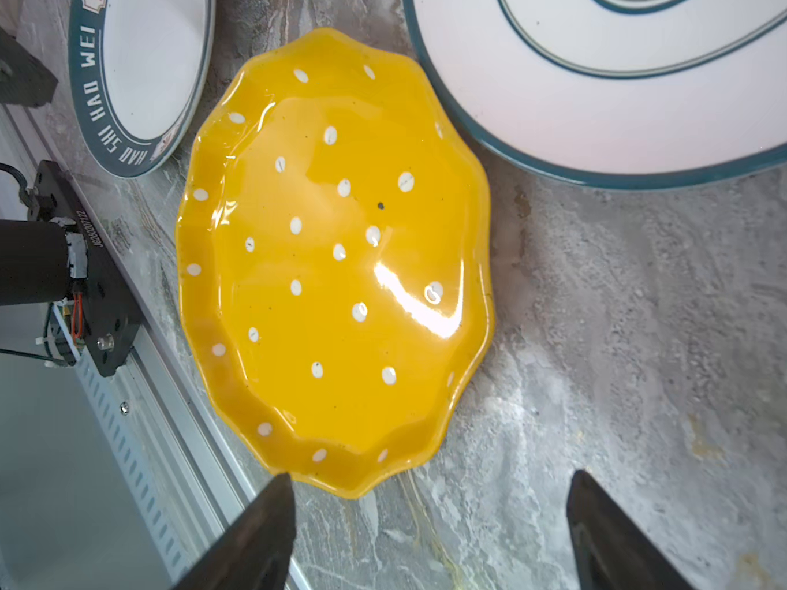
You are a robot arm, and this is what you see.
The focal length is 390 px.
the bright yellow dotted plate seen at (334,224) offset from fingertips along pointing direction: 11.8 centimetres
the bright yellow dotted plate seen at (334,224) offset left or right of the gripper: left: 4.3 centimetres
the bright yellow dotted plate seen at (334,224) above/below tool axis (wrist cam): up: 2.1 centimetres
